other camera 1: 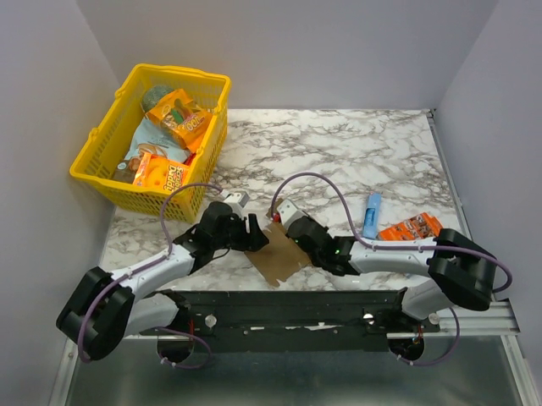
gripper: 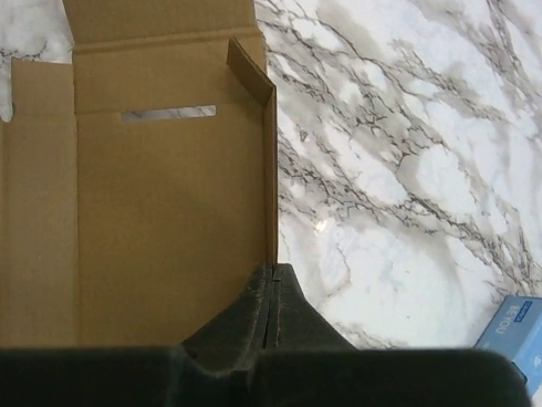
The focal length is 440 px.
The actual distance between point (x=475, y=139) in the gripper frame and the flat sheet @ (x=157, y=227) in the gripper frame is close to 25.4cm.
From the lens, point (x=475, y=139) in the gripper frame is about 32.1cm away.
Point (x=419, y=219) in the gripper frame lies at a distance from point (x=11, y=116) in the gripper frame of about 23.3cm.
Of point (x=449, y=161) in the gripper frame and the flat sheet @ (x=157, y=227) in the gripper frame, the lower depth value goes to the flat sheet @ (x=157, y=227) in the gripper frame.
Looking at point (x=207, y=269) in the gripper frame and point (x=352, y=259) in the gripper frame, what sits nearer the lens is point (x=207, y=269) in the gripper frame.
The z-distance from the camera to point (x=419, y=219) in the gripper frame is 28.5cm.
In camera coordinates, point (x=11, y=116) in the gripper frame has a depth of 17.8cm.
